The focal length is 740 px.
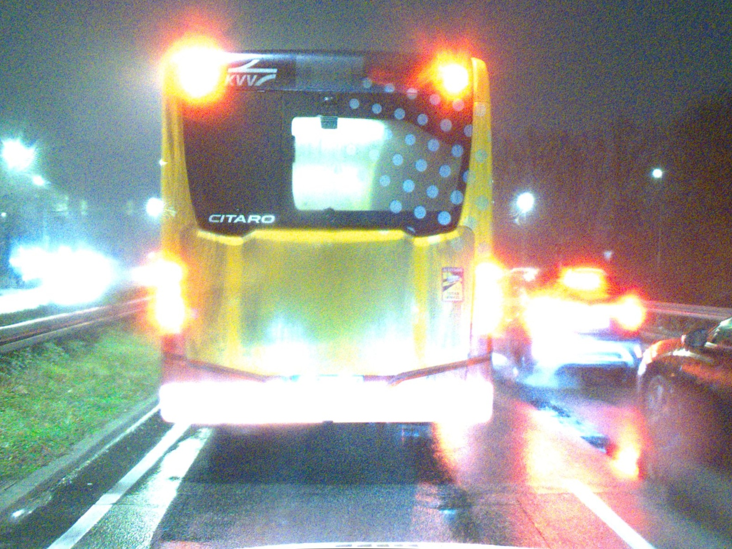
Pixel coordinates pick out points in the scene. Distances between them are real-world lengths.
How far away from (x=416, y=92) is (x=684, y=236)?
36.5 m

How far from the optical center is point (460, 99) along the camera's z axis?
17.6ft

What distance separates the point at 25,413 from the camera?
6.74m

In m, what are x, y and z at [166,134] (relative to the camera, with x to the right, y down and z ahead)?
(-1.45, -0.97, 5.32)

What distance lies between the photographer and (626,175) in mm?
37976

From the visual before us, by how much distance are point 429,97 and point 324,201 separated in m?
1.07

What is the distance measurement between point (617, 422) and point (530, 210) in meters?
3.34

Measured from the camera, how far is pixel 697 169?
1414 inches

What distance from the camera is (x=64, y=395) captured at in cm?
791

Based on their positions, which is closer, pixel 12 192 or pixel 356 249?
pixel 356 249

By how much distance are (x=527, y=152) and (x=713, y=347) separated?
2.20 metres

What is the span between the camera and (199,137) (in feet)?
17.5

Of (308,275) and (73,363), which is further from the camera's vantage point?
(73,363)

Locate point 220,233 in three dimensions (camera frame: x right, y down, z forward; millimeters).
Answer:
(-1079, -294, 5477)

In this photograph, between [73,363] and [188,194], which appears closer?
[188,194]

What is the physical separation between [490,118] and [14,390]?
5673mm

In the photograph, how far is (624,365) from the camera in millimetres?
9926

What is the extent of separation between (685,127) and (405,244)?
35084mm

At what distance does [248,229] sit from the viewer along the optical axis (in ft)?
17.4

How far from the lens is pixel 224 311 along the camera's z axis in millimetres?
5337

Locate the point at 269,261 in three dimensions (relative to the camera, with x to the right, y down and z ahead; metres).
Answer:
(-0.69, -0.09, 5.31)

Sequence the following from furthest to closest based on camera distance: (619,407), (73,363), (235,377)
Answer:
(73,363) → (619,407) → (235,377)

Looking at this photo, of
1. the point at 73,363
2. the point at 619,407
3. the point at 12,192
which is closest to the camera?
the point at 619,407
